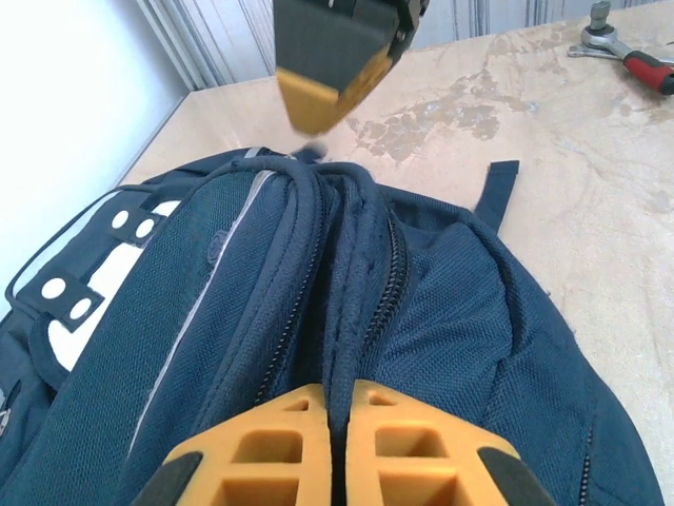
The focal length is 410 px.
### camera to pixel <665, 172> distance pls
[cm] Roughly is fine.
31 cm

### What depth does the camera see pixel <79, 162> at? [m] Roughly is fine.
0.57 m

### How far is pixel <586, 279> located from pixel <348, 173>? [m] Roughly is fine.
0.23 m

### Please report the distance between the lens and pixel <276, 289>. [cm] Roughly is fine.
10 cm

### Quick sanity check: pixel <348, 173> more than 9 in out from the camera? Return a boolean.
false

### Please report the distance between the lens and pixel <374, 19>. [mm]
190 mm

